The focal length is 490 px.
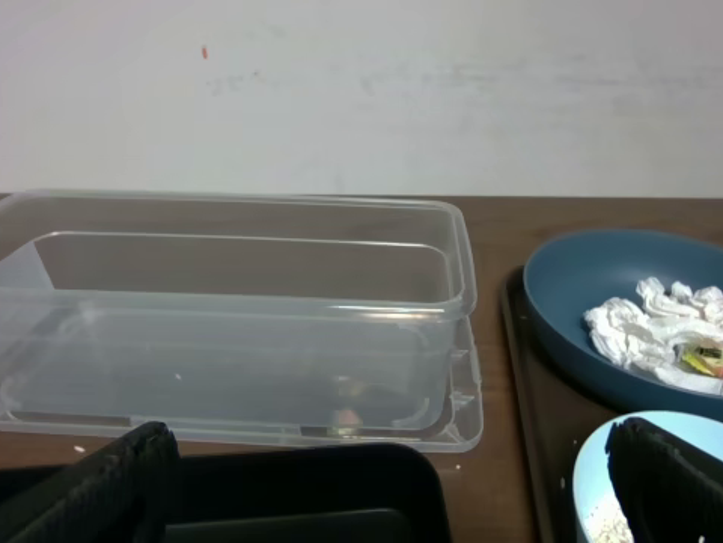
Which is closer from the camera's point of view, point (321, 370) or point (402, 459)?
point (402, 459)

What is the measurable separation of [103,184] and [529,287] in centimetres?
56.1

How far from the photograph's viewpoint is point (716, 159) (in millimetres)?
576

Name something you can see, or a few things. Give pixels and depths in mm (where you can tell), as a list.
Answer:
- white bowl (613,498)
- black tray (282,490): 253 mm
- pale wall (387,91): 566 mm

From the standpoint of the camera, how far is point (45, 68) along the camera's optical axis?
583mm

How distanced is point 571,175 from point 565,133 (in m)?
0.056

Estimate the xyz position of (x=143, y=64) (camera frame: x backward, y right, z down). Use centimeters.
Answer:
(-57.2, -24.8, -23.7)

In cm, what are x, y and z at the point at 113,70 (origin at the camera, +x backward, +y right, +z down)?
(-57.8, -28.5, -23.2)

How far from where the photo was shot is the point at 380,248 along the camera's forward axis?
0.374 meters

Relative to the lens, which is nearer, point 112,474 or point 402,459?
point 112,474

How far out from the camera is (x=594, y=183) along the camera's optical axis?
0.604 meters

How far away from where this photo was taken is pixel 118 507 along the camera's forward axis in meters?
0.080

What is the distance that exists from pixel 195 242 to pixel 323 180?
0.824 feet

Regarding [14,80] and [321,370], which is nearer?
[321,370]

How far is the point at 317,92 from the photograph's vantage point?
573 millimetres

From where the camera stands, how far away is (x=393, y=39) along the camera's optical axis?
0.537m

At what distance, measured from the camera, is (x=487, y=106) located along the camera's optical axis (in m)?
0.566

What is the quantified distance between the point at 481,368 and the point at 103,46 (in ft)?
1.778
